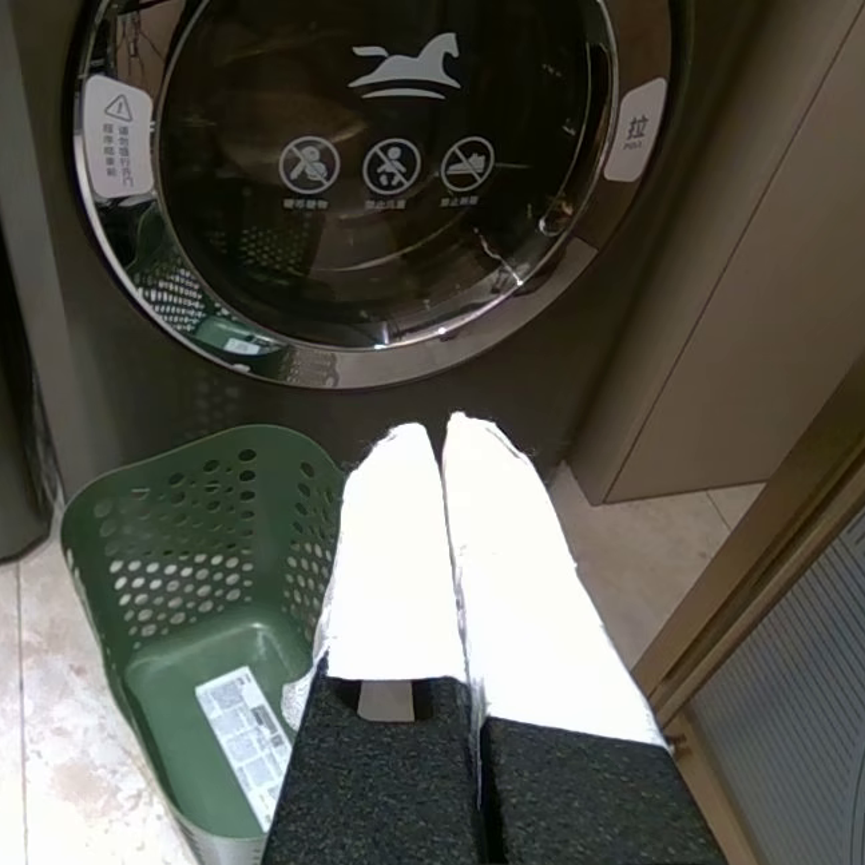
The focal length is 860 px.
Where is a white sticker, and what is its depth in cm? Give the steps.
Pixel: (116, 104)
Endpoints: (116, 80), (119, 196)
Size in pixels = √((119 − 116)² + (196 − 80)²) = 116 px
Physical size ≈ 9.1 cm
Depth = focal length × physical size / size in pixels = 860 × 9.1 / 116 = 67.5 cm
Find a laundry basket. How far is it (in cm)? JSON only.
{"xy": [199, 530], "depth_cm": 93.9}
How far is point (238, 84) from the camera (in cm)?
66.9
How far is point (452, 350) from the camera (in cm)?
91.6
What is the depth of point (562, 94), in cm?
74.2
